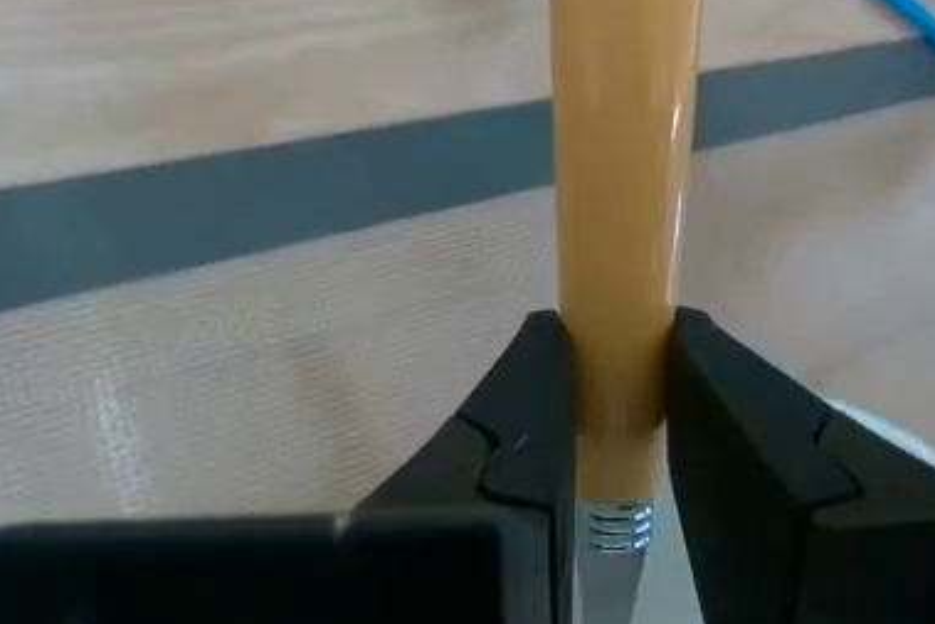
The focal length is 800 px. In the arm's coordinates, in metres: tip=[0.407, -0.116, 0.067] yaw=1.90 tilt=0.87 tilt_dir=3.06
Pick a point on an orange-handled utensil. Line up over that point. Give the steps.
Orange-handled utensil: at (622, 70)
Spot straight below the gripper: (610, 339)
Gap right in the picture ≈ -0.018 m
Gap up in the picture ≈ 0.018 m
Picture right, in the arm's axes = (cos(yaw), sin(yaw)) = (cos(1.90), sin(1.90)) = (-0.323, 0.946)
Picture up, in the arm's axes = (-sin(yaw), cos(yaw)) = (-0.946, -0.323)
Move = gap right · picture right + gap up · picture up = -0.018 · (-0.323, 0.946) + 0.018 · (-0.946, -0.323) = (-0.011, -0.023) m
Target = tip + move = (0.407, -0.116) + (-0.011, -0.023) = (0.396, -0.139) m
Distance to move = √((-0.011)² + (-0.023)²) = 0.025 m
Lined up before moving (within 0.02 m)? 0.025 ≥ 0.02, so no
